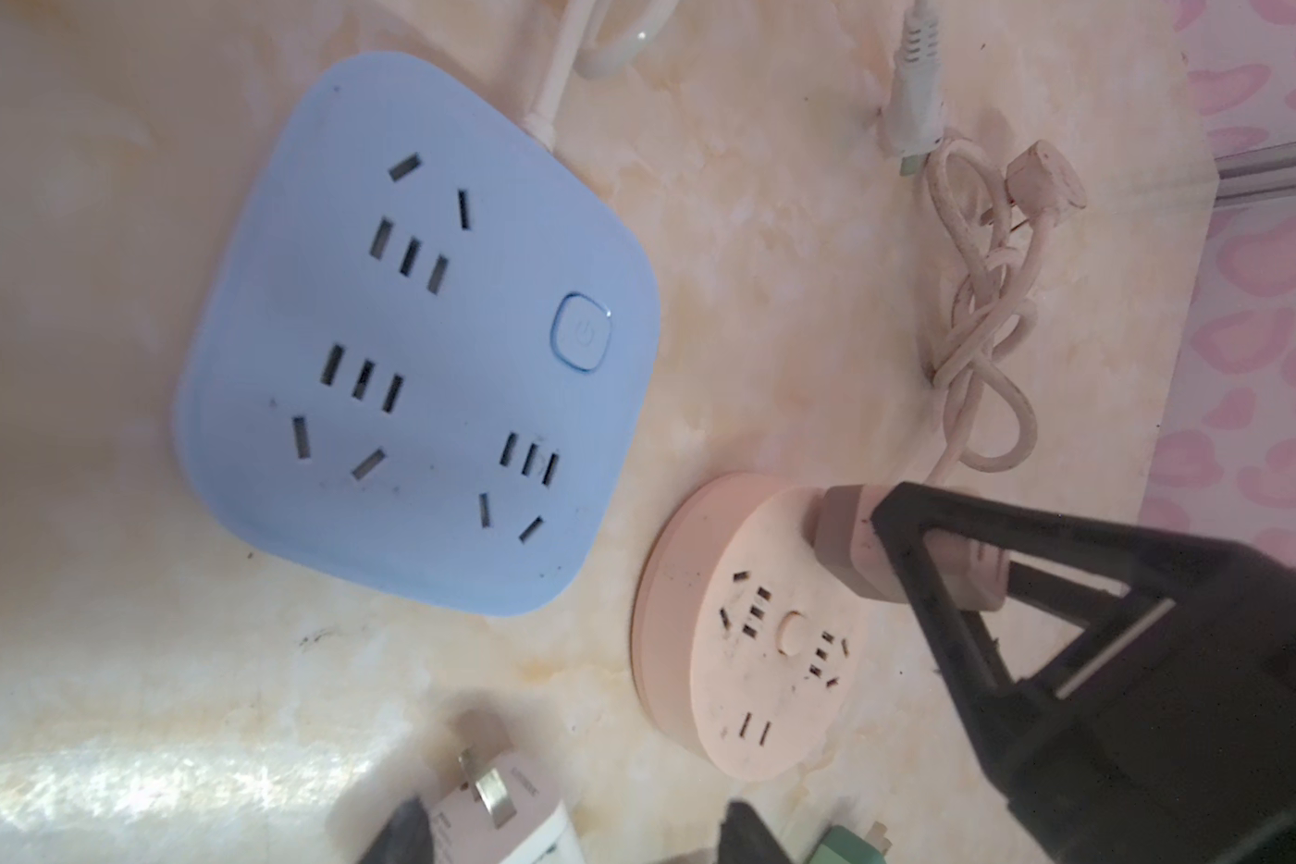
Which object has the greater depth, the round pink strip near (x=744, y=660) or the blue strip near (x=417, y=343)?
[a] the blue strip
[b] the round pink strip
b
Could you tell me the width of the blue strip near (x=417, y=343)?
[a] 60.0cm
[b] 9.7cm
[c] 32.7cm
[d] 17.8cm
b
